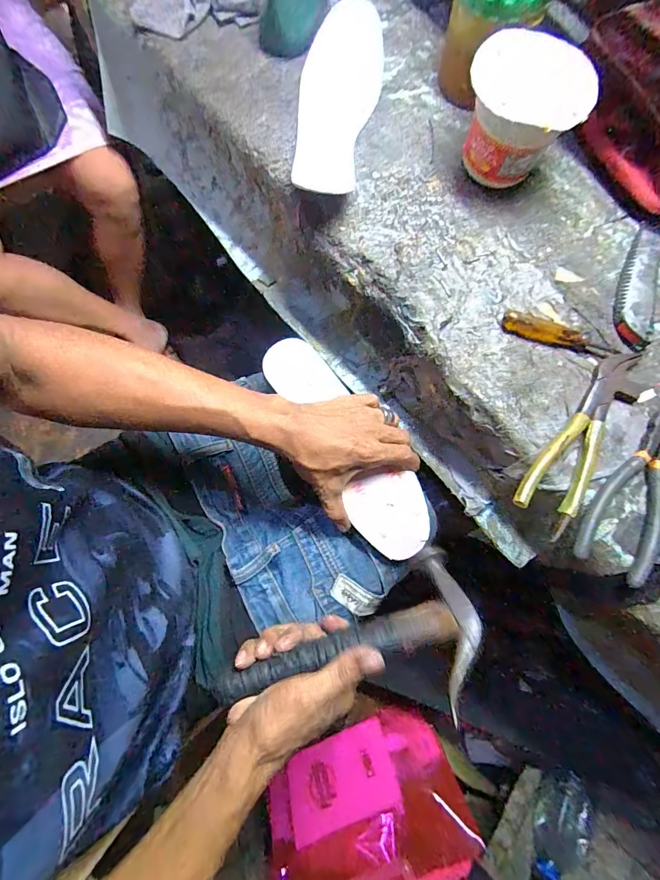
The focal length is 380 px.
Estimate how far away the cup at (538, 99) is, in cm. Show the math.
Edges: (510, 27), (510, 187)
Physical size across the view ≈ 15.8 cm
Apparent size = 187 - 27 = 160 px
Distance = focal length · physical size / apparent size = 380 · 15.8 / 160 = 37.5 cm
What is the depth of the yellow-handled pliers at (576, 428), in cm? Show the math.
Edges: (609, 356), (526, 507)
Physical size across the view ≈ 15.9 cm
Apparent size = √((609 - 526)² + (507 - 356)²) = 172 px
Distance = focal length · physical size / apparent size = 380 · 15.9 / 172 = 35.1 cm
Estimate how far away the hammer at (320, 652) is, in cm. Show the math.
Edges: (217, 698), (444, 554)
Physical size across the view ≈ 22.8 cm
Apparent size = √((444 - 217)² + (698 - 554)²) = 269 px
Distance = focal length · physical size / apparent size = 380 · 22.8 / 269 = 32.2 cm
